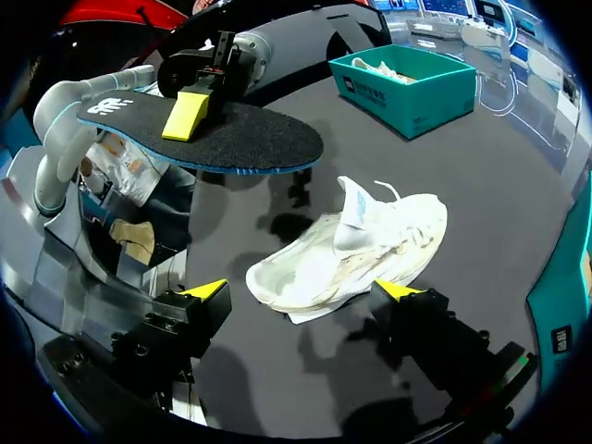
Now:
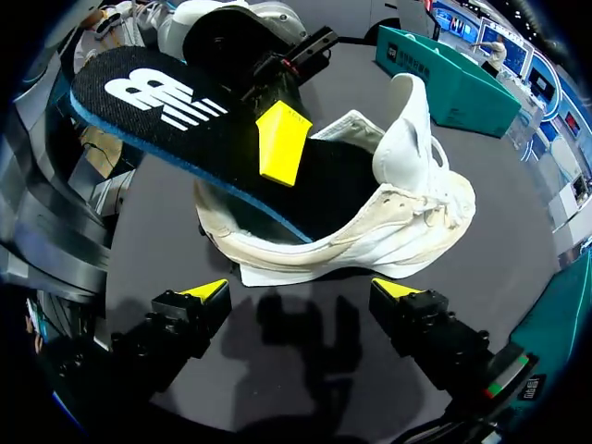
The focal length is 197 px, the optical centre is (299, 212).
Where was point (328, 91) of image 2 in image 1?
hidden
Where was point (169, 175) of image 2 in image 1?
[218, 263]
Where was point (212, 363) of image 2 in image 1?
[286, 381]
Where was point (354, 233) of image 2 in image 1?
[336, 281]
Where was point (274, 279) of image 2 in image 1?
[311, 316]
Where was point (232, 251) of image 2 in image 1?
[279, 307]
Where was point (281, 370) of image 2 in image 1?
[333, 372]
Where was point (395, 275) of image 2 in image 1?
hidden
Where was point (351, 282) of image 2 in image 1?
[364, 302]
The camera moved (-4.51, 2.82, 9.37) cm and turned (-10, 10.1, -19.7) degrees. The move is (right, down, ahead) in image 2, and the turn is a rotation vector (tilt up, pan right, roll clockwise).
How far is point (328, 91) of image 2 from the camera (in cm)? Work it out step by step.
In image 1: hidden, so can't triangulate
Depth by eye ≈ 35.2 cm
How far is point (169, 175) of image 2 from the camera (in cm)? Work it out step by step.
In image 1: (218, 263)
Lens distortion: too large to triangulate
Depth by eye ≈ 26.6 cm
